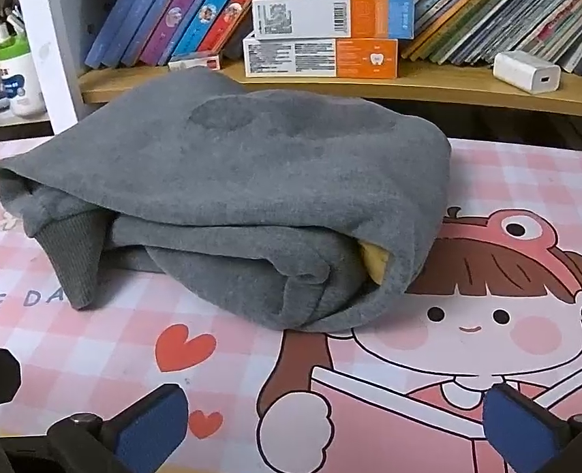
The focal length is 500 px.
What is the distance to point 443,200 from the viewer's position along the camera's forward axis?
0.280m

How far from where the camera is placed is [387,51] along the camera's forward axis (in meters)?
0.433

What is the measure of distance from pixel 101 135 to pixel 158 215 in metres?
0.110

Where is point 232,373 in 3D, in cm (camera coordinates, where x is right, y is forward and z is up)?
(-3.0, 24.5, -6.7)

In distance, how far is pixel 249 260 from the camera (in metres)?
0.258

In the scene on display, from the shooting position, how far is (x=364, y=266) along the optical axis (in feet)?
0.822

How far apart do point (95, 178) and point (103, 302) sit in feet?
0.245

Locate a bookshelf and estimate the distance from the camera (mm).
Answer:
(418, 82), 443 mm

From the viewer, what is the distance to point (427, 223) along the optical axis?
0.860 feet

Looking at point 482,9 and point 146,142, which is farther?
point 482,9

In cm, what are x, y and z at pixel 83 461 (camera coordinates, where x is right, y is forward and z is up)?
(-3.4, 7.1, -3.5)

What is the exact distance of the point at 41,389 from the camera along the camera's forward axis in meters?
0.243

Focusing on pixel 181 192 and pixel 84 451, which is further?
pixel 181 192

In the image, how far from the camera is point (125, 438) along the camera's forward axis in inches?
3.69

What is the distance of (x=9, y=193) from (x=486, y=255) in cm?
31.6

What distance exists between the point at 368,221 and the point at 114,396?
15.1 cm

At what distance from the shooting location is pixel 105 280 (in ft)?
1.019

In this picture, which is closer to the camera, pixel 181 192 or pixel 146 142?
pixel 181 192
